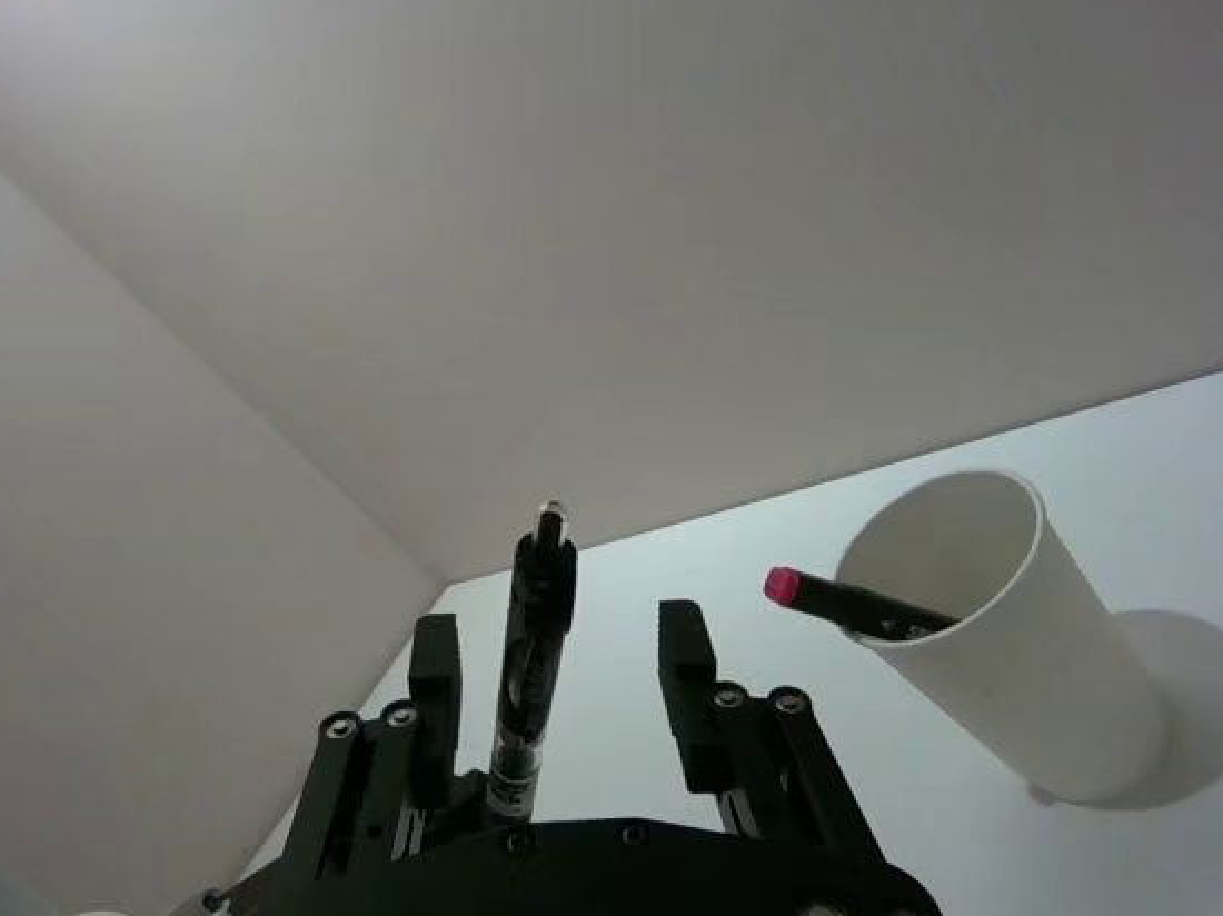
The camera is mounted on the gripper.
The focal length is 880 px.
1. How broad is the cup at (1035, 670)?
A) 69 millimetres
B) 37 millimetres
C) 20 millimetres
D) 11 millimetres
A
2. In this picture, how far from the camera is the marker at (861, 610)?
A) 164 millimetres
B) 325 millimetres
B
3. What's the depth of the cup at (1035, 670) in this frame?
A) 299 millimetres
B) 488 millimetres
A
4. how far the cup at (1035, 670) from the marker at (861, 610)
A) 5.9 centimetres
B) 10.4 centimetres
A
